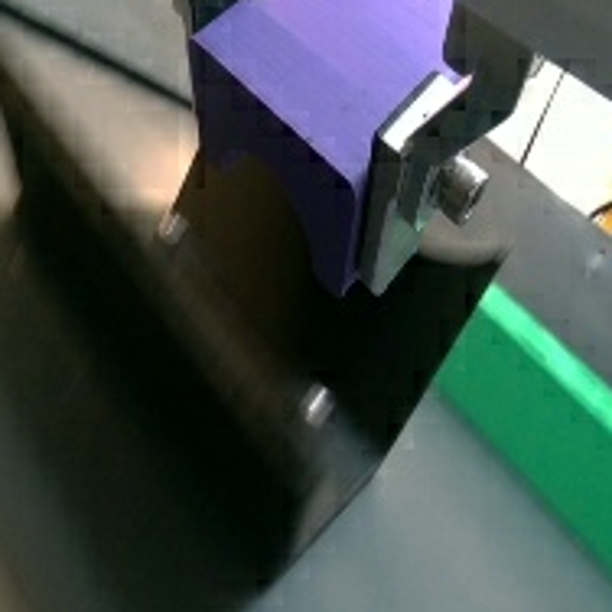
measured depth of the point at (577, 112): 62 centimeters
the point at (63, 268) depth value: 14 centimeters
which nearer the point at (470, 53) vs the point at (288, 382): the point at (470, 53)
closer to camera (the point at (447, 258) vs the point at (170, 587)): the point at (170, 587)
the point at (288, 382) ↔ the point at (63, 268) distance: 8 centimeters
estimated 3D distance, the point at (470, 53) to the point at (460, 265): 8 centimeters
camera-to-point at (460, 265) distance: 17 centimeters
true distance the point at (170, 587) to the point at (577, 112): 66 centimeters
